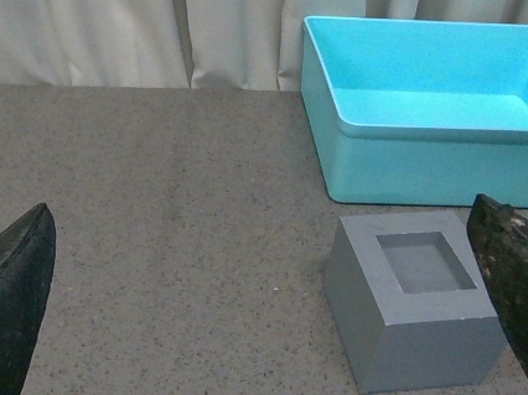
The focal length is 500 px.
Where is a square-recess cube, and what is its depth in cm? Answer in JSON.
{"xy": [414, 317], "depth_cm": 29.3}
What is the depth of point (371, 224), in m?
0.355
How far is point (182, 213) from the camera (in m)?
0.473
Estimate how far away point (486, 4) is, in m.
0.633
